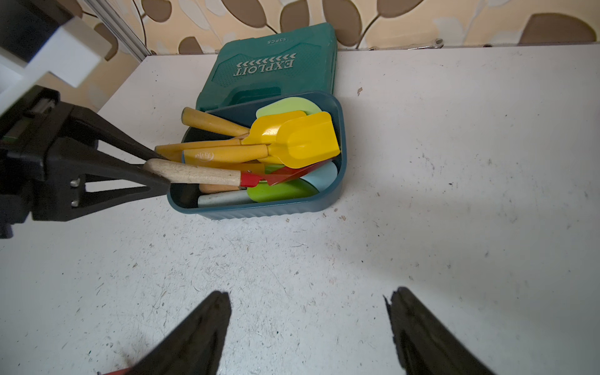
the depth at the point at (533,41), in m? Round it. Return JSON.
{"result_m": 0.35}
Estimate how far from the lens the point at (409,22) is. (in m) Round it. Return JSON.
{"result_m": 0.37}
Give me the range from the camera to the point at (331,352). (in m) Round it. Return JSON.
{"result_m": 0.22}
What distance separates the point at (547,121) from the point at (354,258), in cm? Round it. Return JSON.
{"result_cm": 30}
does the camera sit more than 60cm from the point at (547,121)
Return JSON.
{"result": false}
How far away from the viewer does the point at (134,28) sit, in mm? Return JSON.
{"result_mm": 608}
